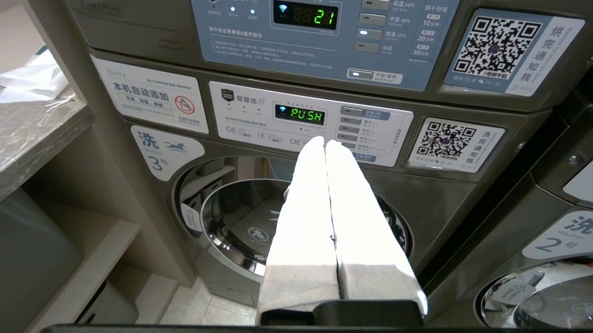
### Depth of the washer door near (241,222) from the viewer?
About 72.5 centimetres

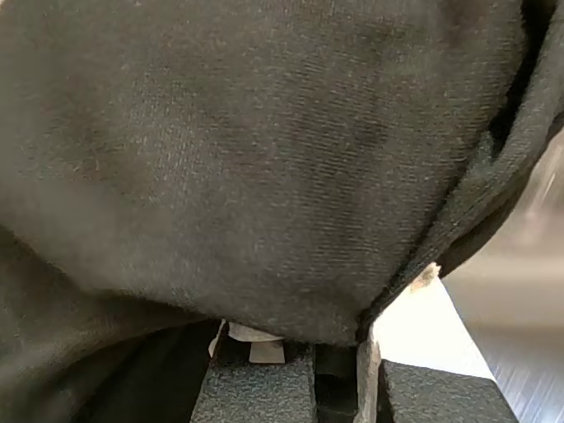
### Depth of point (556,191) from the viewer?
About 25.2 centimetres

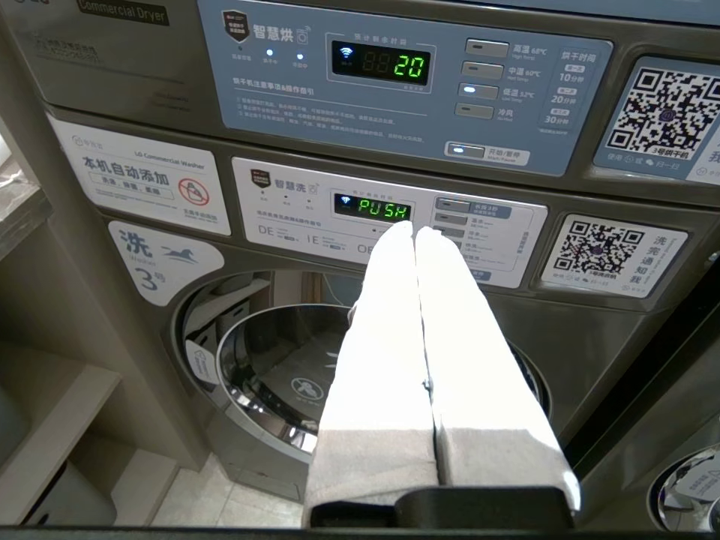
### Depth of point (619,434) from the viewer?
About 69.0 centimetres

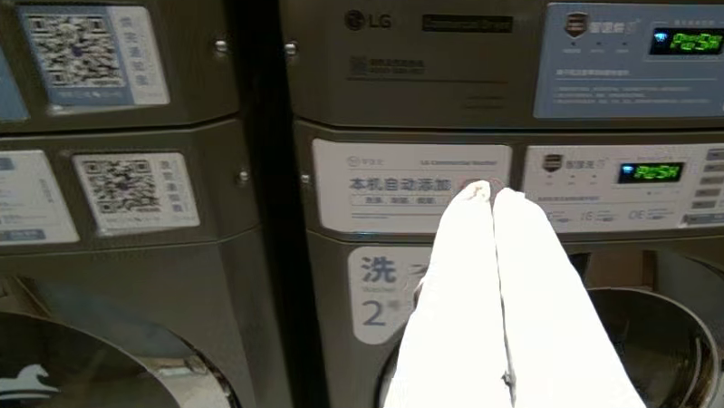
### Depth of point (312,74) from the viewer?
About 55.2 centimetres

